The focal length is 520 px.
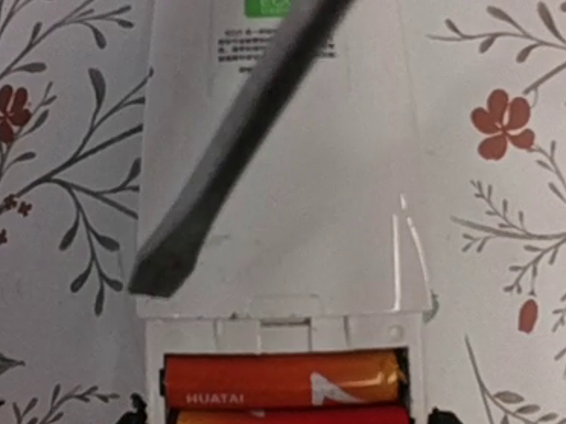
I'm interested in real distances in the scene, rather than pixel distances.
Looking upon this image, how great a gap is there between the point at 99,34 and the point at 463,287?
0.114 metres

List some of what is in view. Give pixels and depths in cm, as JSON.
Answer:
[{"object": "white remote control", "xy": [329, 177], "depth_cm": 9.5}]

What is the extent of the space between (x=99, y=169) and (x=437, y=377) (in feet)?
0.323

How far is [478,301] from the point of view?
0.396 ft

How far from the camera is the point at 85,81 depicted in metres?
0.127

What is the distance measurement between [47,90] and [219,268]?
2.97 inches

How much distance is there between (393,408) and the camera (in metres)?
0.088

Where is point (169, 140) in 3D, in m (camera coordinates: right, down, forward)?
(-0.021, -0.013, 0.096)

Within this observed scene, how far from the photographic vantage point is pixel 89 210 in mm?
124

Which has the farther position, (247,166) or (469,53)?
(469,53)

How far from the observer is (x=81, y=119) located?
126 millimetres

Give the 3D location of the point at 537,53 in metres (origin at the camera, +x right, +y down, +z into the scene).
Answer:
(0.069, -0.042, 0.124)

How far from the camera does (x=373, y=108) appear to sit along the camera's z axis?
0.098 m

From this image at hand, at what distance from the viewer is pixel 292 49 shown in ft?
0.327

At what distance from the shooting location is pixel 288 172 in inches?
3.74

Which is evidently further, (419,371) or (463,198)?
(463,198)
